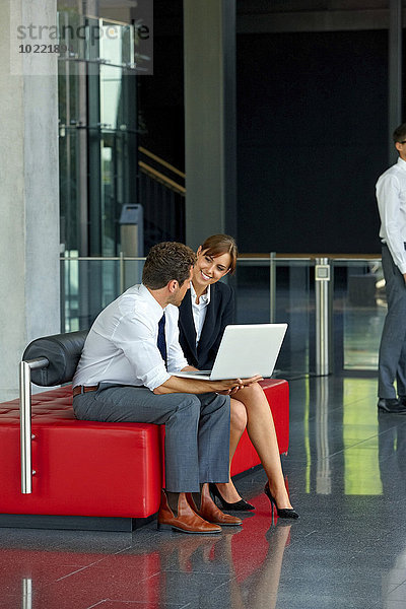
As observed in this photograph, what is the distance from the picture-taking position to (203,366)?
332 inches

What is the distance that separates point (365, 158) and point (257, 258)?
21938mm

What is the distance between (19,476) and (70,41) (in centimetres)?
1974

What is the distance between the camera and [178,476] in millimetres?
6960

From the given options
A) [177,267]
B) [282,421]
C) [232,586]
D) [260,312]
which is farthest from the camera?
[260,312]

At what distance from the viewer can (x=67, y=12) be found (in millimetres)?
24187

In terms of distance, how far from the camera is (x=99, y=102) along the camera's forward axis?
93.3ft

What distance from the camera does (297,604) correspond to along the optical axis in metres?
5.56

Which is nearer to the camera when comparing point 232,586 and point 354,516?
point 232,586

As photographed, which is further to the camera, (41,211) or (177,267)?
(41,211)

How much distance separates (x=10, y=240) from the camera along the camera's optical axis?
1116 centimetres

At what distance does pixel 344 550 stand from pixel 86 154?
21.8m

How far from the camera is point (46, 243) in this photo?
1147 centimetres

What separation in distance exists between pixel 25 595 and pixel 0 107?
5.71 m

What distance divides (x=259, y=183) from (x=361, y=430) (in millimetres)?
28172

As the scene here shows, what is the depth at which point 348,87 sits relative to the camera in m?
36.4

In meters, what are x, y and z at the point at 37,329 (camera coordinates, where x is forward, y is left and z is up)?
(11.32, 1.07, -0.16)

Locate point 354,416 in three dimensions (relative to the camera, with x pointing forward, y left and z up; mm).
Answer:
(11754, -1018, -753)

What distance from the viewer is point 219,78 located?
45.6 feet

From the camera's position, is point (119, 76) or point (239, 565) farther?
point (119, 76)

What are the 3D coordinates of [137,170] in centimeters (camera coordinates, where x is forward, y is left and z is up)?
(3012, 113, 231)

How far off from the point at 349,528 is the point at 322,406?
544 centimetres

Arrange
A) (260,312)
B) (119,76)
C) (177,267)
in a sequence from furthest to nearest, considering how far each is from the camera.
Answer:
(119,76), (260,312), (177,267)
